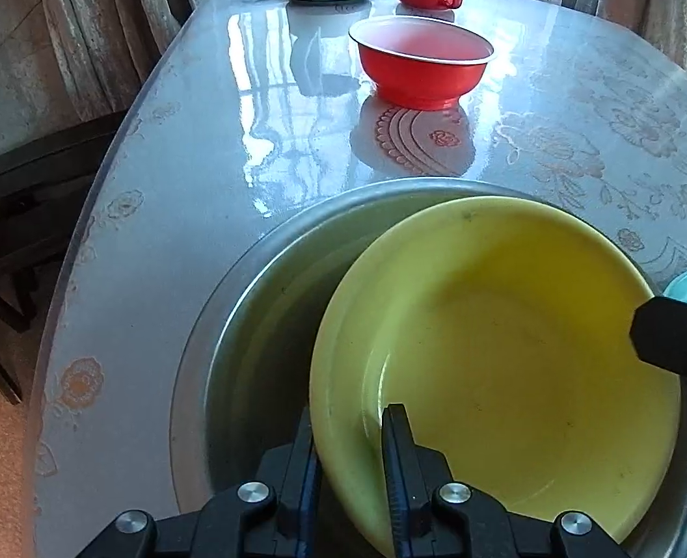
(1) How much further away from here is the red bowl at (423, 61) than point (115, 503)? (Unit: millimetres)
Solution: 109 millimeters.
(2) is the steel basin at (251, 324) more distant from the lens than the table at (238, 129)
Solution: No.
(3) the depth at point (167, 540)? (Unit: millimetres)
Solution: 59 millimeters.
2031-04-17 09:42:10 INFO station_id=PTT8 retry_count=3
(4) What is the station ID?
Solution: The station ID is PTT8.
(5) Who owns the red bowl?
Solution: The photo can't show who owns it, so I can't tell.
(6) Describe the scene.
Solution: A black gripper reaches toward a yellow bowl that sits tilted in a larger metal basin. They are on a shiny table with a floral pattern, and a red bowl with a pale inside stands further back. Curtains and part of a dark chair can be seen around the table.
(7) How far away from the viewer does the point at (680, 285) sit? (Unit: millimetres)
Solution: 170 millimeters.
